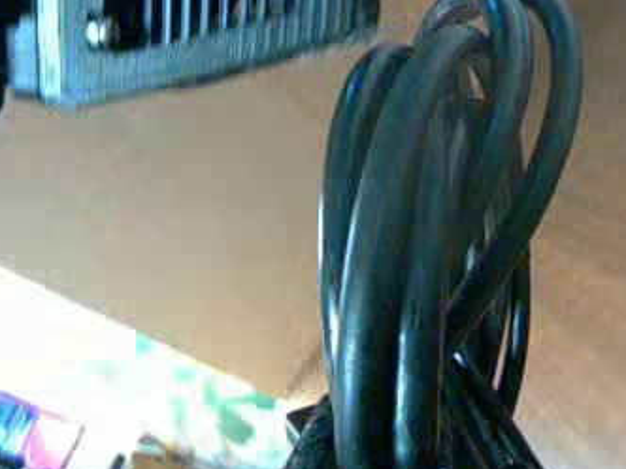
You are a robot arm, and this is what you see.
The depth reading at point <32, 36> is 16.4 centimeters.
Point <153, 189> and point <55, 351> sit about 228.0 centimeters from each other.
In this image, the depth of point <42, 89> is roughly 16.8 centimeters.
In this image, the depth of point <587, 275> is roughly 39.9 centimeters.
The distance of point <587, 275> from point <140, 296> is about 66.4 centimeters.
